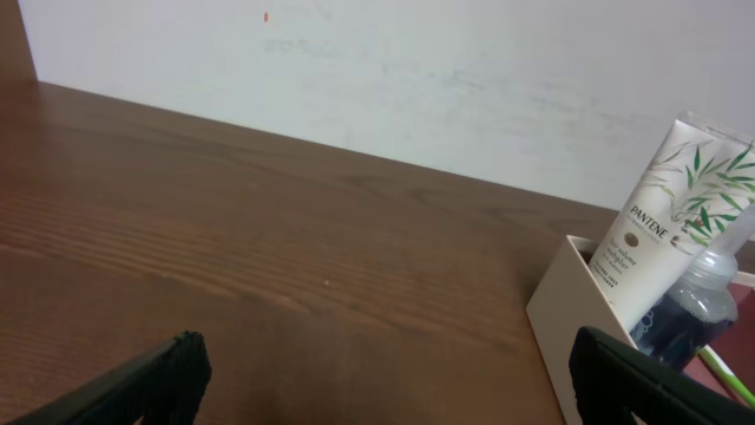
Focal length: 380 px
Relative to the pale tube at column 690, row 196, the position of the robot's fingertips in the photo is lower.
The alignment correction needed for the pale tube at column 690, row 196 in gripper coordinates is 7.7 inches to the right and 0.9 inches down.
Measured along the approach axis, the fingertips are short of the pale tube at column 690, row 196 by 5.8 inches.
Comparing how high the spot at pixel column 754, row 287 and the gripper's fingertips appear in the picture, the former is higher.
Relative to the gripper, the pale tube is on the right.
